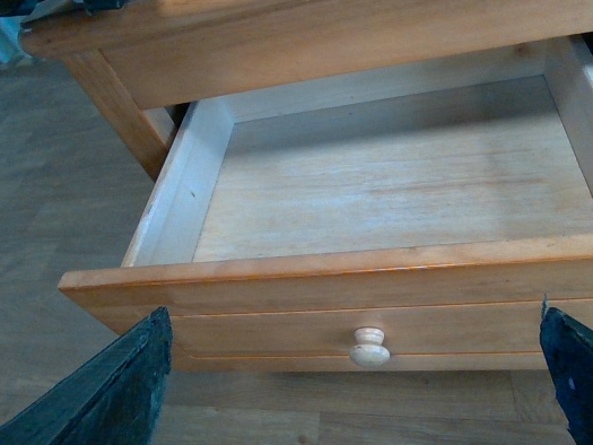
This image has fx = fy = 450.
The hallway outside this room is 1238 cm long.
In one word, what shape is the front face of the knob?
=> Round
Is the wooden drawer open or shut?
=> The drawer is open.
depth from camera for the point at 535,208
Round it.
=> about 35cm
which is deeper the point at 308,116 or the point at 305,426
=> the point at 305,426
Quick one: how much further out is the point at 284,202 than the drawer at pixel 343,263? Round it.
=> about 19cm
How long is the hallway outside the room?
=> 1238 cm
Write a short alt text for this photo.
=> Empty wooden drawer pulled open
